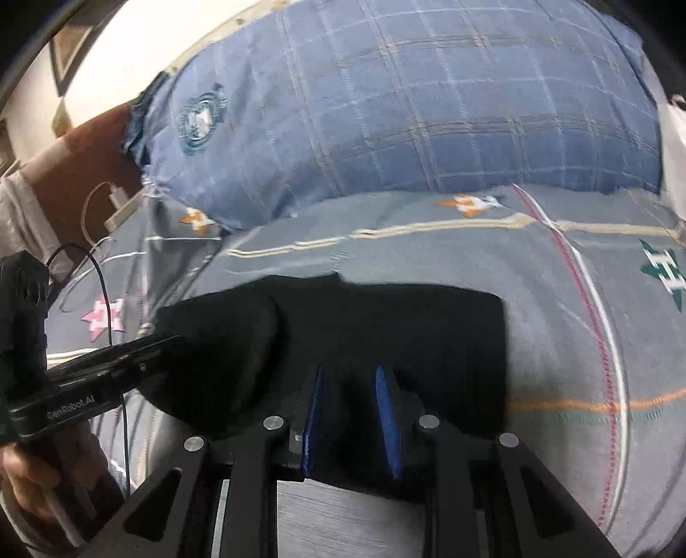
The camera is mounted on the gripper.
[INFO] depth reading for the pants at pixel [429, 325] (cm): 14.4
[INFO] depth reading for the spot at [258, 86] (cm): 33.5
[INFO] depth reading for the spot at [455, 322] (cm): 14.0
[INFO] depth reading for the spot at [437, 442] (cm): 6.6
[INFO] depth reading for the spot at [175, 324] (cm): 26.5
